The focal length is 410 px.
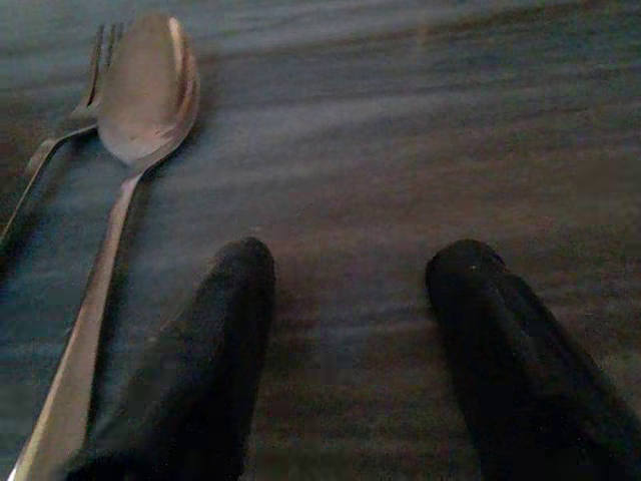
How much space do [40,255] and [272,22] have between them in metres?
0.128

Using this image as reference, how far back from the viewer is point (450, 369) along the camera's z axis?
0.088 metres

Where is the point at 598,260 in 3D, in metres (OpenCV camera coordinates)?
(0.068, 0.006, 0.099)

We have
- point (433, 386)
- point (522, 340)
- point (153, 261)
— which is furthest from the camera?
point (153, 261)

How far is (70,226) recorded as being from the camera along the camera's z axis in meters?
0.127

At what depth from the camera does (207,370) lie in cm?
5.8

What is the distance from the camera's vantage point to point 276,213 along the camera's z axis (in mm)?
120

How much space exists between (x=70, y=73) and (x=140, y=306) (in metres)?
0.127

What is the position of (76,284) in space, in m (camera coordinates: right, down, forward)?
(-0.068, 0.014, 0.113)

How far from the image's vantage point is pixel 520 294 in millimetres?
72

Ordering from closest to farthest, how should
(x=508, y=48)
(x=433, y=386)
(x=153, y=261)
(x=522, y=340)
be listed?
(x=522, y=340) < (x=433, y=386) < (x=153, y=261) < (x=508, y=48)

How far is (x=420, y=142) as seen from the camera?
0.129 m

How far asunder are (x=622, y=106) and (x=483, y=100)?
4.0 centimetres

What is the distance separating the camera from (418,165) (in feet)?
0.405

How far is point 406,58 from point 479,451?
5.13 inches

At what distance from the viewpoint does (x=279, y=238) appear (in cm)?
11.5

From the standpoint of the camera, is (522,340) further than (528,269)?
No

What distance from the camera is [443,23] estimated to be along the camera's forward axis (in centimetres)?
15.9

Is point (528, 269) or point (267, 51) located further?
point (267, 51)

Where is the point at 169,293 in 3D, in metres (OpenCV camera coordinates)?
(-0.040, 0.015, 0.107)

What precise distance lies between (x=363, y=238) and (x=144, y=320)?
6.1cm

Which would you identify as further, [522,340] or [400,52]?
[400,52]

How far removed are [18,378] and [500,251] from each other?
12.3cm
